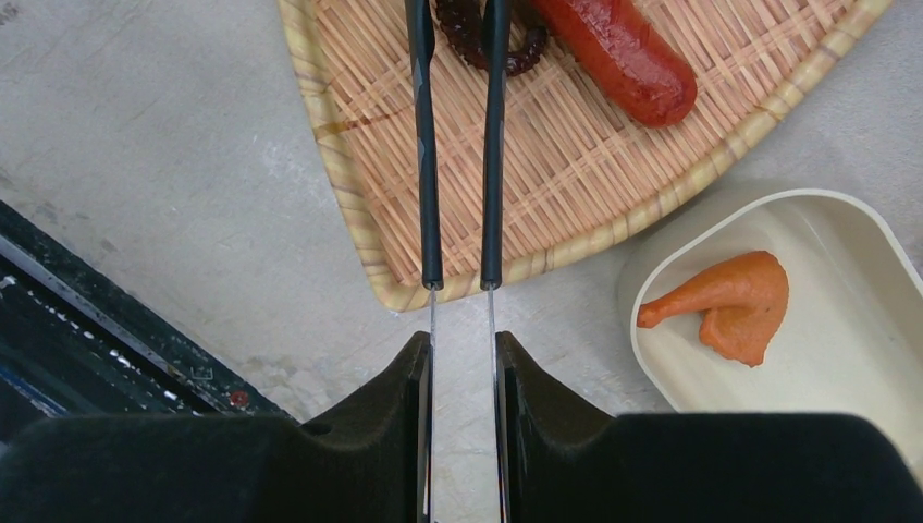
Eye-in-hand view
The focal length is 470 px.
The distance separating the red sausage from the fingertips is 4.6 inches.
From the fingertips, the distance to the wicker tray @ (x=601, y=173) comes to 4.1 inches.
